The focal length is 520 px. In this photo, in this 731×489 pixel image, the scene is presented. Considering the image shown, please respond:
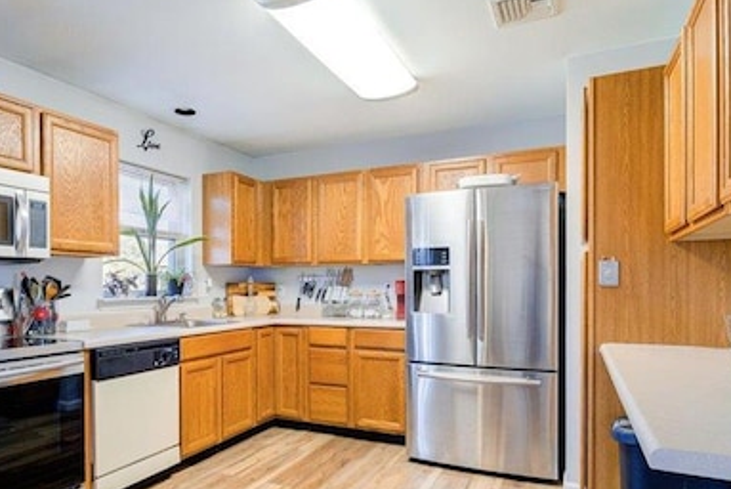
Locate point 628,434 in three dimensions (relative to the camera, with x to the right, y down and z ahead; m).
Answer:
(1.06, 0.79, 2.18)

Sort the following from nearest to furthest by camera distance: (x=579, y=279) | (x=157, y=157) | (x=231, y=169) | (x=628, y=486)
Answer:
1. (x=628, y=486)
2. (x=579, y=279)
3. (x=157, y=157)
4. (x=231, y=169)

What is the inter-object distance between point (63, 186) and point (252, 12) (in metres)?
1.38

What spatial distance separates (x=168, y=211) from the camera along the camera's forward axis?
4071mm

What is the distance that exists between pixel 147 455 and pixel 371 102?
105 inches

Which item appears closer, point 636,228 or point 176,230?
point 636,228

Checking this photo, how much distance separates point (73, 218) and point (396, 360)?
2.32m

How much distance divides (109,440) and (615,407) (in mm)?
2486

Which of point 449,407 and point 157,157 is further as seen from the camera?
point 157,157

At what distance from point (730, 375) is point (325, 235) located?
10.5 ft

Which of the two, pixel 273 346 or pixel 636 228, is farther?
pixel 273 346

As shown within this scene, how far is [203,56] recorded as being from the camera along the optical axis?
9.42 feet

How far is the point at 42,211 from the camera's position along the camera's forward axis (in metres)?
2.50

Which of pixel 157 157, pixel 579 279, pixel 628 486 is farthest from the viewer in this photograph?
pixel 157 157

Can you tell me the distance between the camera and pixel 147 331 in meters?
2.98

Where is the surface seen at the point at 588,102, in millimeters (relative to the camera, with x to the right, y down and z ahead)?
(1020, -647, 2612)

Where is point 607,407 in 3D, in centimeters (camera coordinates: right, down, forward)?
(109, 76, 244)

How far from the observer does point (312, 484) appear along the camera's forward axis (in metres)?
2.88

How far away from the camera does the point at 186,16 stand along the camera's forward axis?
8.08ft

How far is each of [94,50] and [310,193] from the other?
7.02ft

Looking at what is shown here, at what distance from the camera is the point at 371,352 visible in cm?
382

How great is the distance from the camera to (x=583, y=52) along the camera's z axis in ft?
10.1

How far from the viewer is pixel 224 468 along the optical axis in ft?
10.1
